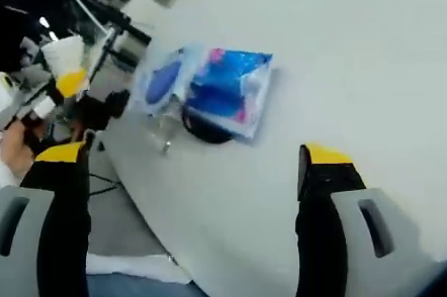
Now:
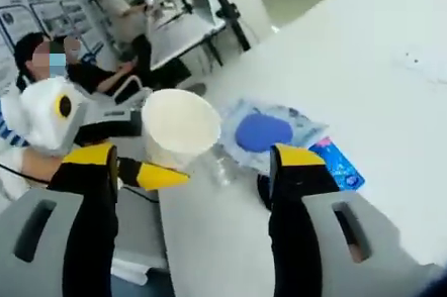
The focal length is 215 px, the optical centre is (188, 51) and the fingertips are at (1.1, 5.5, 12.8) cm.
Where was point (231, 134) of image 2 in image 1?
[143, 101]
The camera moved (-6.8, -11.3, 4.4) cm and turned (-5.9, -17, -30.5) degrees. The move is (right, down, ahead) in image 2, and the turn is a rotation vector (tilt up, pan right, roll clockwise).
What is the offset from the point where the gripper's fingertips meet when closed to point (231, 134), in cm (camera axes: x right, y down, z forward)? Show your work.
Same point in image 1: (143, 101)
Lens distortion: too large to triangulate
Depth by eye ≈ 34.3 cm
Right of the camera ≈ 7.3 cm
Down from the camera ≈ 14.2 cm
Offset = (right, down, depth) - fingertips = (7.3, 14.2, 34.3) - (1.1, 5.5, 12.8) = (6.2, 8.7, 21.5) cm
Between the fingers? no
